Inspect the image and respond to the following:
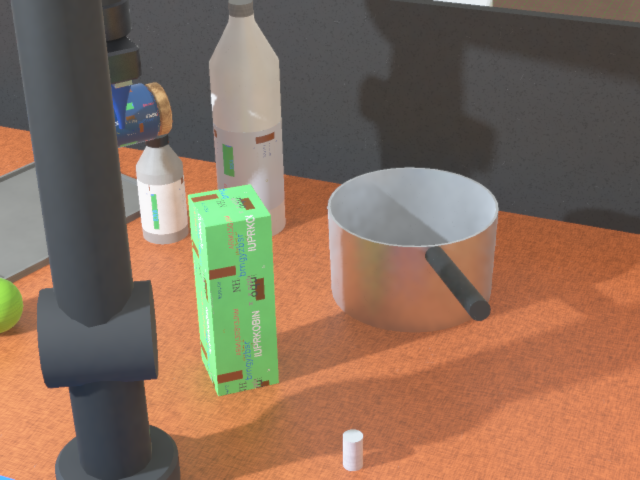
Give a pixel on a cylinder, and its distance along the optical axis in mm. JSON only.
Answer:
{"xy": [353, 450], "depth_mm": 1127}

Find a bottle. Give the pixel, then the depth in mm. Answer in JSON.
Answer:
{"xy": [248, 111], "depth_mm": 1453}

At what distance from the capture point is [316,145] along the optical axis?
181.3 cm

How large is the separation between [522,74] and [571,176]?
165mm

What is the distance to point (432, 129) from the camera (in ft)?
5.64

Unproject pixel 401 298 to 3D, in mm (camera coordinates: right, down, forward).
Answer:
(92, 66, 1324)

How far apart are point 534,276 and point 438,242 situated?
5.15 inches

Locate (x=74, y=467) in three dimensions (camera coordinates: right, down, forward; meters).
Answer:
(-0.231, 0.214, 1.100)

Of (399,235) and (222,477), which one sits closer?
(222,477)

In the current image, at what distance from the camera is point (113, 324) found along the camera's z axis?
1.00 m

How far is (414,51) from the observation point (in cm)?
167.3

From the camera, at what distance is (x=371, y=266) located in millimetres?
1317

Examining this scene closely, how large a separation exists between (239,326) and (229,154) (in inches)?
13.36

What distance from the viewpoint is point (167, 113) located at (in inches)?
53.57

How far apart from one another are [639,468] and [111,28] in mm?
716

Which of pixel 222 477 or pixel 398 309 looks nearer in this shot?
pixel 222 477

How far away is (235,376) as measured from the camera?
1242mm

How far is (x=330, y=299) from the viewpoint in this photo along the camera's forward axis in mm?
1412

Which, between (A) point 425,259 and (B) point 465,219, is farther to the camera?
(B) point 465,219
